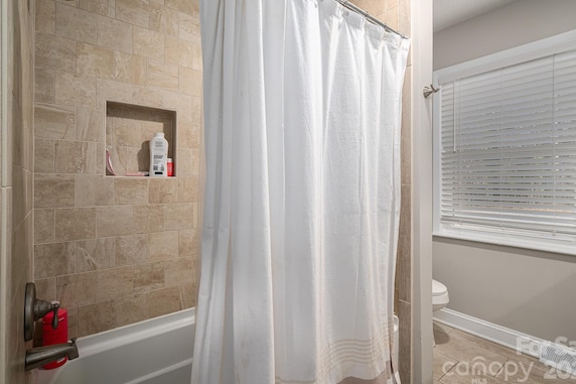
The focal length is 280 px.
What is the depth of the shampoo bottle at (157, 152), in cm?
160.0
